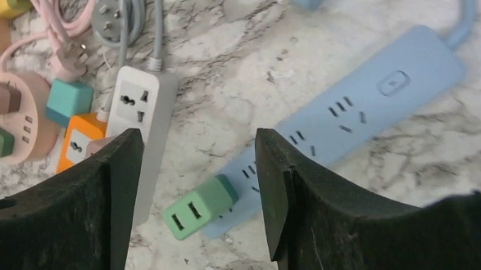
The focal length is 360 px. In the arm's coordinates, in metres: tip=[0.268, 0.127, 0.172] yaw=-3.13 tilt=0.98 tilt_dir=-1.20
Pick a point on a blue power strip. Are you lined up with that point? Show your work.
Blue power strip: at (414, 69)
Spot straight below the gripper: (286, 117)
Error right in the picture ≈ 0.084 m
Error up in the picture ≈ 0.032 m
Picture right, in the arm's axes = (cos(yaw), sin(yaw)) = (cos(-3.13), sin(-3.13)) = (-1.000, -0.012)
Picture up, in the arm's axes = (-sin(yaw), cos(yaw)) = (0.012, -1.000)
Move = error right * picture right + error up * picture up = 0.084 * (-1.000, -0.012) + 0.032 * (0.012, -1.000) = (-0.084, -0.033) m
Goal = tip + move = (0.268, 0.127) + (-0.084, -0.033) = (0.184, 0.094) m
Distance to move = sqrt((-0.084)^2 + (-0.033)^2) = 0.090 m
Lined up (within 0.02 m)? 0.090 >= 0.02, so no
